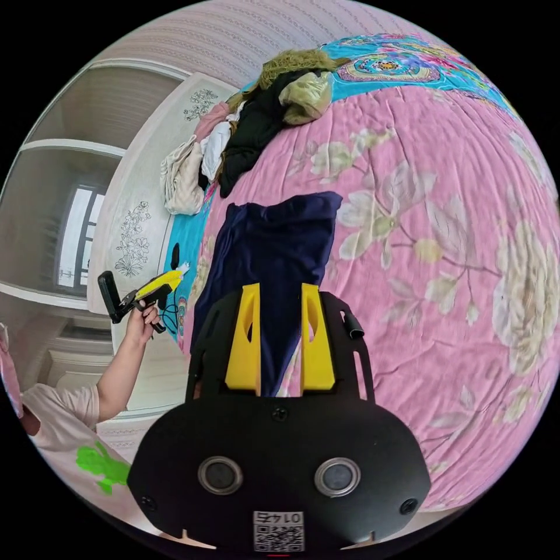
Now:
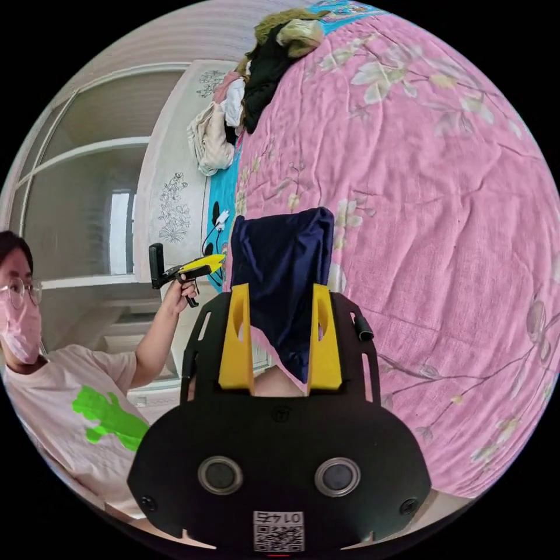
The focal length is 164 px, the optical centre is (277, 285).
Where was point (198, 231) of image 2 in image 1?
[155, 268]
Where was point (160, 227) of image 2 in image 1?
[117, 258]
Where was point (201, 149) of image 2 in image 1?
[171, 188]
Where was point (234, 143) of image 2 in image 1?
[205, 188]
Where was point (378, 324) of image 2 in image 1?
hidden
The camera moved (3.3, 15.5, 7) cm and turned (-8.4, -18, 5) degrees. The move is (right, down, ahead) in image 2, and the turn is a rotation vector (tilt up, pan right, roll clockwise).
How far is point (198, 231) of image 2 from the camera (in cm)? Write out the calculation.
Same point in image 1: (155, 268)
Lens distortion: too large to triangulate
Estimated depth ≈ 93.3 cm
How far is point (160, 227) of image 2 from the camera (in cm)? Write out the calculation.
Same point in image 1: (117, 258)
Lens distortion: too large to triangulate
Estimated depth ≈ 81.9 cm
